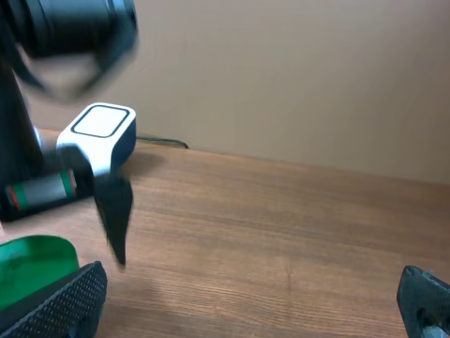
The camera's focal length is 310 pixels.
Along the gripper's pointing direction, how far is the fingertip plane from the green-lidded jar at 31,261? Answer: About 3.7 inches.
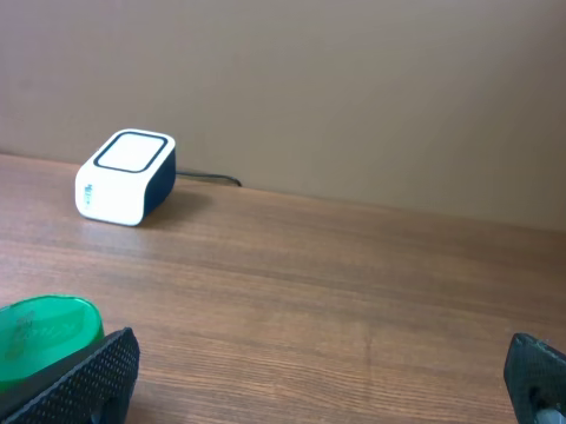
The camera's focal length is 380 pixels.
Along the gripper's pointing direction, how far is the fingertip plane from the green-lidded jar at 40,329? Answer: About 3.7 inches.
